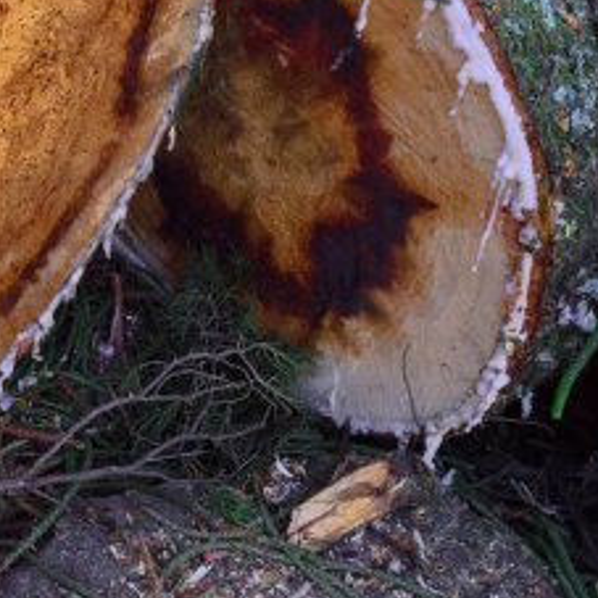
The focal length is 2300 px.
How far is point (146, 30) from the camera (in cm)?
119.0
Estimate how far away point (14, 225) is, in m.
1.212
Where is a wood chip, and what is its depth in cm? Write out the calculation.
Location: (346, 504)
Opposite edges: (288, 538), (399, 472)
Size in pixels = sqrt((399 - 288)**2 + (538 - 472)**2) = 129 px
Physical size ~ 7.0 cm
Depth = focal length * physical size / size in pixels = 2300 * 7.0 / 129 = 124.8 cm
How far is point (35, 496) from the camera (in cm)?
126.9
